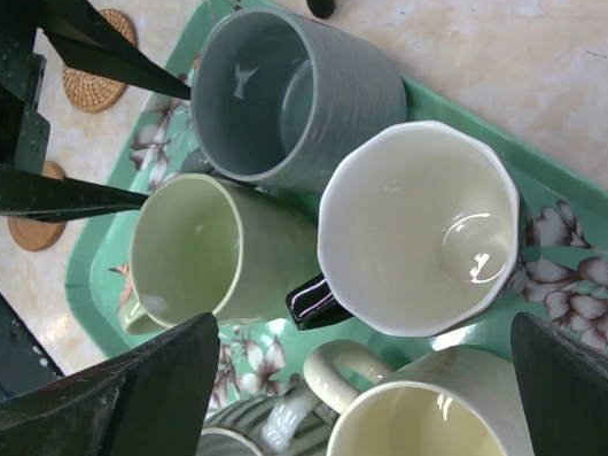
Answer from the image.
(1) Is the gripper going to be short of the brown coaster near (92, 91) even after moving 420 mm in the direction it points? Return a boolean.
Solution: false
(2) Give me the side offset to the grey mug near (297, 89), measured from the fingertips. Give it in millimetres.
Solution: Roughly 49 mm left.
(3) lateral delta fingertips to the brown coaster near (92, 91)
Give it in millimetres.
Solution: For the brown coaster near (92, 91): 260 mm left.
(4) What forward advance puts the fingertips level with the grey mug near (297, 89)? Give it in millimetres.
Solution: It's 218 mm.
